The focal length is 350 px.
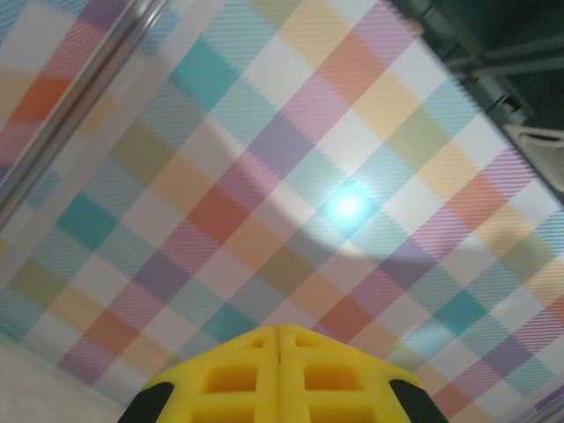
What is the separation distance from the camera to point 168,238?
660mm

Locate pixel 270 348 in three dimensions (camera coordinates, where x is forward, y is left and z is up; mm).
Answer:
(76, 1, -30)

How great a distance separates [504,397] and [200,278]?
765mm

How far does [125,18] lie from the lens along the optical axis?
1.683 ft

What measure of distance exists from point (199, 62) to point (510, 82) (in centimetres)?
326.4

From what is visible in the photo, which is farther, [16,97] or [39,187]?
[39,187]

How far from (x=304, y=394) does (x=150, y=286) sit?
2.263ft

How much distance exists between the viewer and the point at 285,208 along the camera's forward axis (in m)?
0.649

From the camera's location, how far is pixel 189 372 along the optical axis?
66 millimetres

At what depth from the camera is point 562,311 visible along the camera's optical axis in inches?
29.13

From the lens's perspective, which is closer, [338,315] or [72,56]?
[72,56]

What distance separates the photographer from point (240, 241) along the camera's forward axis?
26.27 inches

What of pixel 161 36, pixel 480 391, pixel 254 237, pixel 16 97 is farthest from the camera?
pixel 480 391

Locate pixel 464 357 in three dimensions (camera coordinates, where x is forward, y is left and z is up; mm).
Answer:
(770, -423, -325)

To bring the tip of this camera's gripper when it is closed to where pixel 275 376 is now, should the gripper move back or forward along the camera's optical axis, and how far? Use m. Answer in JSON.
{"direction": "back", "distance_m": 0.028}

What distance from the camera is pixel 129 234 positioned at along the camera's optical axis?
0.655m

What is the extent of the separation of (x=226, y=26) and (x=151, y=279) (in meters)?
0.482

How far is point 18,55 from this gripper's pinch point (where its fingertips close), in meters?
0.469

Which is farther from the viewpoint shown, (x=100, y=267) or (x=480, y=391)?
(x=480, y=391)

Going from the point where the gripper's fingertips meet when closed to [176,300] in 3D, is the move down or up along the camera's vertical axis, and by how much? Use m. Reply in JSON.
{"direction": "down", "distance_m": 0.142}

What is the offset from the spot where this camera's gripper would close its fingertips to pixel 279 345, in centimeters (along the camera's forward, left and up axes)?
(-1.6, 0.0, 0.6)

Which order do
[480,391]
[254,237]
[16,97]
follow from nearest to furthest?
[16,97] → [254,237] → [480,391]

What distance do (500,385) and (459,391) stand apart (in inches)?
3.81

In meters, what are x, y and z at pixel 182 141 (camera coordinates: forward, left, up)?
(0.606, 0.165, 0.125)

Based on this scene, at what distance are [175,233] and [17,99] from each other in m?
0.317

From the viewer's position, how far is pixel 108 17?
486 millimetres

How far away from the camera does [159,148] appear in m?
0.607
